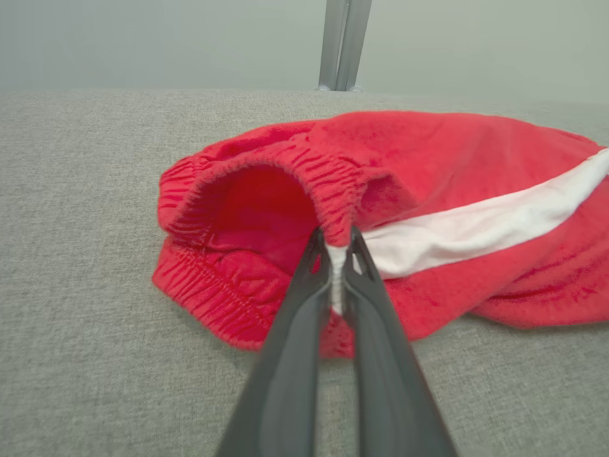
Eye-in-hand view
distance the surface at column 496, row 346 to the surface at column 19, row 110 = 0.356 metres
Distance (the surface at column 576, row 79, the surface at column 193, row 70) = 0.830 metres
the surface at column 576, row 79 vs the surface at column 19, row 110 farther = the surface at column 576, row 79
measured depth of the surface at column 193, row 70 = 0.541 metres
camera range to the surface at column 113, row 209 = 0.173 metres
